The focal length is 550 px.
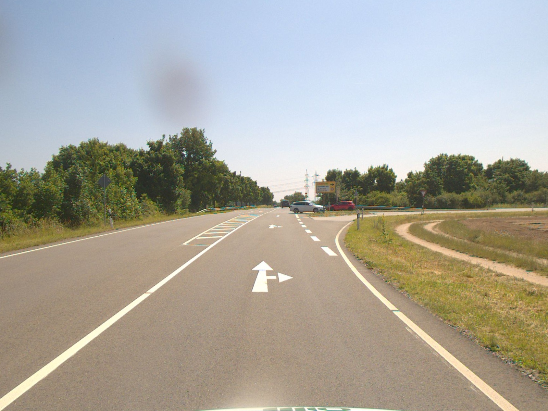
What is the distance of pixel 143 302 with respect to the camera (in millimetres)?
8266

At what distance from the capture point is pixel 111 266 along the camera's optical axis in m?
12.5

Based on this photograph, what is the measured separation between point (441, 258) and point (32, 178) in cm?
2325

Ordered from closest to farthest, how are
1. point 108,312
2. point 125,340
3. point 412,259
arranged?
1. point 125,340
2. point 108,312
3. point 412,259

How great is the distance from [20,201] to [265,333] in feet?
79.8

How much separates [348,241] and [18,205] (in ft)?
53.9

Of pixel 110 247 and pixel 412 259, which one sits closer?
pixel 412 259

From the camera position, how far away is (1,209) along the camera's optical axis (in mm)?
25716

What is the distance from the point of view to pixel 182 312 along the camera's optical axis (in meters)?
7.58

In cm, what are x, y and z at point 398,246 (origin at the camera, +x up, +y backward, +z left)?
(-143, -2053, -464)

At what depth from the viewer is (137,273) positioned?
11634 mm

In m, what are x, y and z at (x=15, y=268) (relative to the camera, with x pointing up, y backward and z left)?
(-1.33, -12.32, 5.73)

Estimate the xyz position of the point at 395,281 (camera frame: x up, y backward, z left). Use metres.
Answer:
(-1.44, -11.05, -2.42)

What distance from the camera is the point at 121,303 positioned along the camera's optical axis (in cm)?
817

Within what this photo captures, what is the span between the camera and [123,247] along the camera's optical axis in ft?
57.8

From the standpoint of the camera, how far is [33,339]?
6.05m

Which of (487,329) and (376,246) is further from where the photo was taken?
(376,246)

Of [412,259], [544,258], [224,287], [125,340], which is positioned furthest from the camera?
[412,259]

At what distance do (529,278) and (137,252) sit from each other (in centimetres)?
1029

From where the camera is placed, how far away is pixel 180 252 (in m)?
16.1

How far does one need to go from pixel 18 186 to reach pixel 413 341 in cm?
2564

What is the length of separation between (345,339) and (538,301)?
443 centimetres

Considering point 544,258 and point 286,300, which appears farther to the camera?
point 544,258
